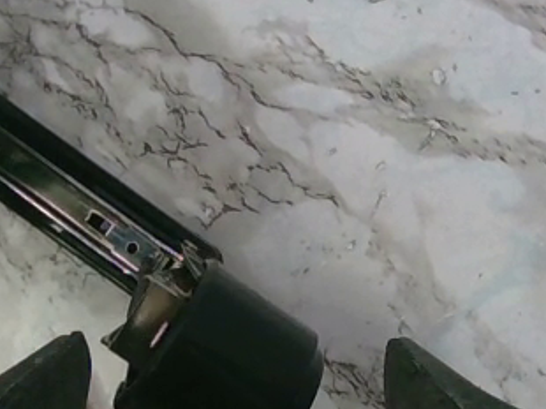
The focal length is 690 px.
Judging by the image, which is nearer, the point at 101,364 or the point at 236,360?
the point at 236,360

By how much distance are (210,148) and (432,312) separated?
10.4 cm

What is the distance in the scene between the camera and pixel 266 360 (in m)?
0.099

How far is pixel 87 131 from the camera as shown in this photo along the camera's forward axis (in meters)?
0.282

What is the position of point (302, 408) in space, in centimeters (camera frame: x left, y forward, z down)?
(-0.4, 10.1, 3.0)

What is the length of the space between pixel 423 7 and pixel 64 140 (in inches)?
5.93

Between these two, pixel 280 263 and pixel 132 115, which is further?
pixel 132 115

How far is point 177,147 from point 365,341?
0.104 meters

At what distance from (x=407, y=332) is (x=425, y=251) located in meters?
0.029

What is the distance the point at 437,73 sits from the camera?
0.855 ft

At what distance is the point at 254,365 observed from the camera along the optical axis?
3.87 inches

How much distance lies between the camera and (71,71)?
291 mm

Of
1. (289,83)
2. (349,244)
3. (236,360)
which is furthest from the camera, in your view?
(289,83)

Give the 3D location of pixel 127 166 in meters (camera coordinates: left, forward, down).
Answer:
(0.058, 0.275, -0.015)

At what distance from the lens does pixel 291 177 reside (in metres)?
0.261

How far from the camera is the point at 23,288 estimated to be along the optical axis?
270 millimetres

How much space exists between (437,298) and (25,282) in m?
0.159

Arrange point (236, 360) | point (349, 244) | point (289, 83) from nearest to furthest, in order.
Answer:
1. point (236, 360)
2. point (349, 244)
3. point (289, 83)

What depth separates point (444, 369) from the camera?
0.117m

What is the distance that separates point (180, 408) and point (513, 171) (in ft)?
0.596

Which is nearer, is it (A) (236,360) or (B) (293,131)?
(A) (236,360)

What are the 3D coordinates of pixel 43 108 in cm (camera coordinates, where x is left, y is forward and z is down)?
(9.6, 28.9, -4.0)

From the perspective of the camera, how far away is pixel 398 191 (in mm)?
252
